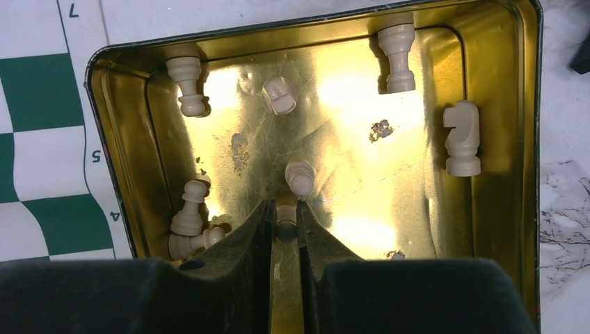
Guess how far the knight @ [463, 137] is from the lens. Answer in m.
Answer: ~0.152 m
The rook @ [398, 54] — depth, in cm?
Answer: ~14.6 cm
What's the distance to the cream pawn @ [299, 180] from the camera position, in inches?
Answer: ~5.5 in
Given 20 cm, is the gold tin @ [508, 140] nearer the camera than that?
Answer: Yes
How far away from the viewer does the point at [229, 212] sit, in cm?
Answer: ~17.0 cm
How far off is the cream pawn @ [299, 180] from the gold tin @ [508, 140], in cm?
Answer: ~9.6 cm
